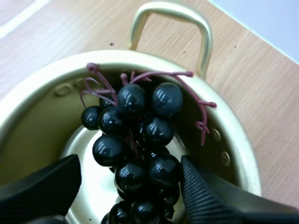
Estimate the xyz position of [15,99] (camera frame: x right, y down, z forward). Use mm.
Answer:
(-81, -8, 107)

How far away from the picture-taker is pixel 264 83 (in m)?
0.18

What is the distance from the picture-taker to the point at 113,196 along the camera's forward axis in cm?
16.0

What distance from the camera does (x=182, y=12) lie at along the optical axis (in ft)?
0.33

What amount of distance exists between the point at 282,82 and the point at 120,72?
166mm

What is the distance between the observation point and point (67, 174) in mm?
100

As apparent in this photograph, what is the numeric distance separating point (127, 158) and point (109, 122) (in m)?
0.02

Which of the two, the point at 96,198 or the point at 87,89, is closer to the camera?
the point at 87,89

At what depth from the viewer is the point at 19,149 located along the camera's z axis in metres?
0.12

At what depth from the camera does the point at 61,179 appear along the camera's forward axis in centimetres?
9.4

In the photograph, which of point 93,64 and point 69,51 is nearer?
point 93,64

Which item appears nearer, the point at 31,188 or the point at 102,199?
the point at 31,188

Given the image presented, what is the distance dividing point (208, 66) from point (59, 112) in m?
0.15

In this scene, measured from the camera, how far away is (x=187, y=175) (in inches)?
3.91

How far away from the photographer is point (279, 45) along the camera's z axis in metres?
0.19

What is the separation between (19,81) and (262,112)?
0.828 ft

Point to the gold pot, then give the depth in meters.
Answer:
(224, 154), 0.111 meters

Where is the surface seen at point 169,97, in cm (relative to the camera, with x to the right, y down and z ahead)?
(1.1, -0.9, 10.4)
